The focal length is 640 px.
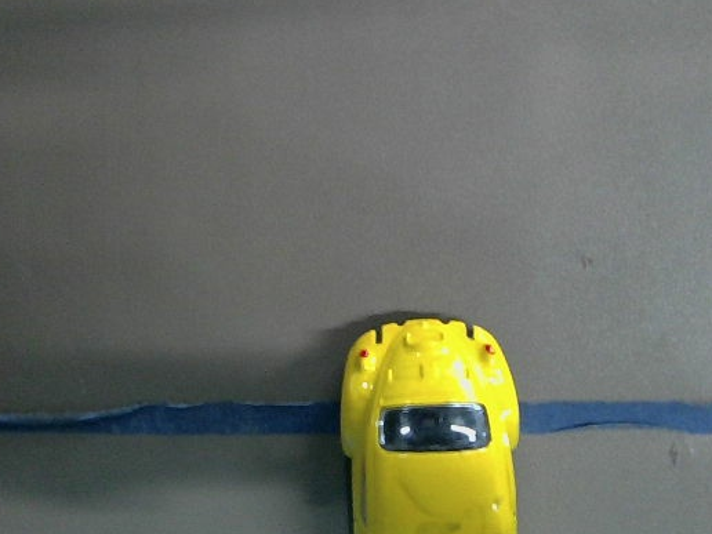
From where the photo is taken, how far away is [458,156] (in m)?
0.179

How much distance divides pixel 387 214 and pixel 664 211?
78 millimetres

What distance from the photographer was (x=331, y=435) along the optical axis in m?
0.190

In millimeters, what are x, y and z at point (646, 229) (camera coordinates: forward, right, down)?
(180, 82, -11)

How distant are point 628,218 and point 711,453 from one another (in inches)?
2.90

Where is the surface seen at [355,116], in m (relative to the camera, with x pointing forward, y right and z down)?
(0.178, 0.000, -0.042)

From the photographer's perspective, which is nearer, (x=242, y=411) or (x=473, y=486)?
(x=473, y=486)

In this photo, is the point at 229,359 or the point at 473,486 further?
the point at 229,359

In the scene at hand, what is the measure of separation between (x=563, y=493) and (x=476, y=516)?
54 millimetres

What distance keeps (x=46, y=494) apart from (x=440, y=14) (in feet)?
0.597

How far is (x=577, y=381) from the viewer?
18.6 cm

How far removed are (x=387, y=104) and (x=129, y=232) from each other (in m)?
0.082

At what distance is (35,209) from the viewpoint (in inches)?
7.20

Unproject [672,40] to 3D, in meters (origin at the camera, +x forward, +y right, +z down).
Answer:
(0.174, 0.087, -0.062)

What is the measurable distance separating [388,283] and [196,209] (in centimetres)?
5.9

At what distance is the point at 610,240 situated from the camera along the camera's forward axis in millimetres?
181

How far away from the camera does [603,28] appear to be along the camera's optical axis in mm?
174

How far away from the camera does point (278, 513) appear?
0.193 metres

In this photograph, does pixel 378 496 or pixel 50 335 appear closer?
pixel 378 496

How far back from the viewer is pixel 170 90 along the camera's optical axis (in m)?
0.178

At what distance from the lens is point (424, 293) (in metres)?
0.184
